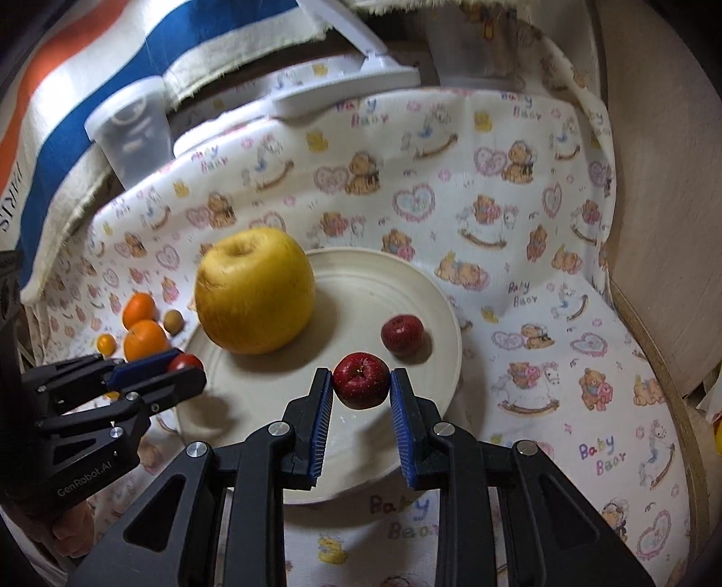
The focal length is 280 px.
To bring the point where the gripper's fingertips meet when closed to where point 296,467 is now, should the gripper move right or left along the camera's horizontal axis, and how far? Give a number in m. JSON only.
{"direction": "left", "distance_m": 0.019}

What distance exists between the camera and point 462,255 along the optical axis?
0.734ft

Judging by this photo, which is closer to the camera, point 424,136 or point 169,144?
point 424,136

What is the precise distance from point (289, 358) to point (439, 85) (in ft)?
0.880

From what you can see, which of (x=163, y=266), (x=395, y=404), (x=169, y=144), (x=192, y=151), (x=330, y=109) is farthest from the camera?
(x=163, y=266)

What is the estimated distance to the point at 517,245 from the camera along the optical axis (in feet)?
0.663

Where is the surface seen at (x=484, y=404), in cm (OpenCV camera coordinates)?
(7.6, 6.1, 15.0)

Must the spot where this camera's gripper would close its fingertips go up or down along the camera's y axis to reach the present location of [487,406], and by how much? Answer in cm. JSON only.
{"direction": "down", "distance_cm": 2.6}

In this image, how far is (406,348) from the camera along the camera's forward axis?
0.528ft

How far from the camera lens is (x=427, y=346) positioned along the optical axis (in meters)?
0.169

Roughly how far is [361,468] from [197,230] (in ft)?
0.814

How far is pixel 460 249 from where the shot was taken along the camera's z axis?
223mm

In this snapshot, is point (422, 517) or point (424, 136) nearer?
point (422, 517)

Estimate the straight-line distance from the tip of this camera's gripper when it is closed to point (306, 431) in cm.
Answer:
5.6

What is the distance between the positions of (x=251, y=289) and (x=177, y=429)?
3.95 inches

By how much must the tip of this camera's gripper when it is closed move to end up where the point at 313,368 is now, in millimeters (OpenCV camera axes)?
(-32, 5, 47)

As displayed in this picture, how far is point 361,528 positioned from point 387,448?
0.153 feet

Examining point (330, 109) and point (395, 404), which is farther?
point (330, 109)

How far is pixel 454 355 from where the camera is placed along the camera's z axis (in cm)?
14.3

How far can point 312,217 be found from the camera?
0.230m

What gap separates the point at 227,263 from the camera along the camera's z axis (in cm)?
15.2

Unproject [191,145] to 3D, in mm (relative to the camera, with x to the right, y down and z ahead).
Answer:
(-172, -161, 207)

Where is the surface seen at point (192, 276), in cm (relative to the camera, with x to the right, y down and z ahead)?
(-18.8, -3.2, 26.6)

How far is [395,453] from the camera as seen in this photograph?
0.115 m

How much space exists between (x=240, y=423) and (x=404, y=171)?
220mm

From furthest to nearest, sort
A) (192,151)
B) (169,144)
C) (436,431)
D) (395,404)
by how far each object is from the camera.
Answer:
1. (169,144)
2. (192,151)
3. (395,404)
4. (436,431)

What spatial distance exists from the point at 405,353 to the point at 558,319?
154 mm
